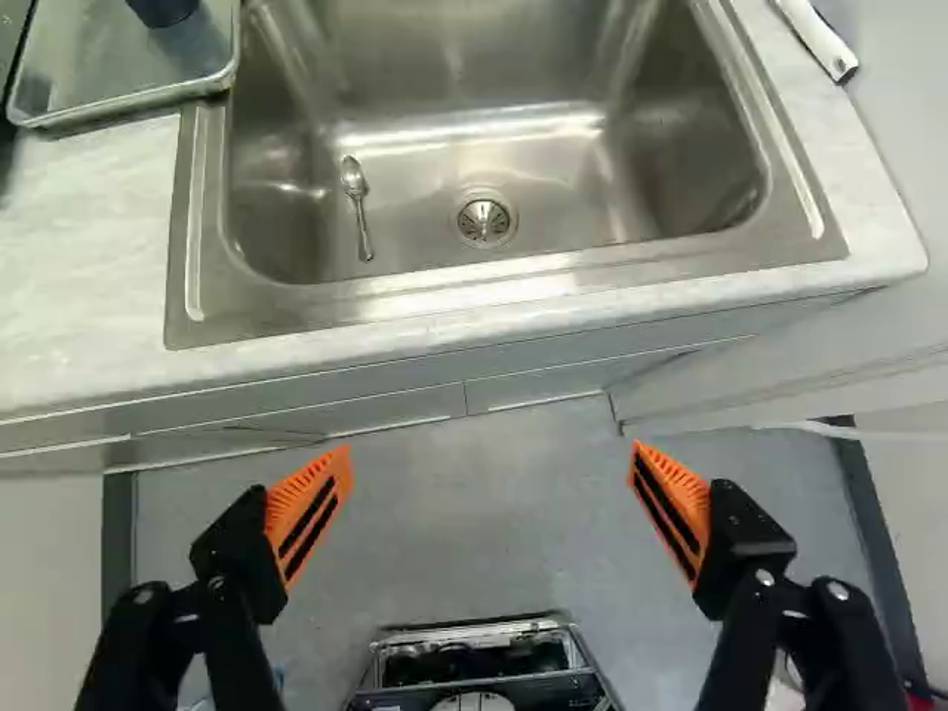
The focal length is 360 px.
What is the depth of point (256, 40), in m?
0.40
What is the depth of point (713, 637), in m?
0.99
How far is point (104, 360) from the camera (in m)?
0.29
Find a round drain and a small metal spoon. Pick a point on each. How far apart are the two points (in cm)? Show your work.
Round drain: at (485, 221), depth ≈ 57.6 cm
Small metal spoon: at (353, 178), depth ≈ 55.7 cm
Gap in the image plane ≈ 21.6 cm
Depth gap = 57.6 − 55.7 = 1.9 cm
Straight-line distance = √(gap in the image plane² + depth gap²) = √(21.6² + 1.9²) = 21.7 cm
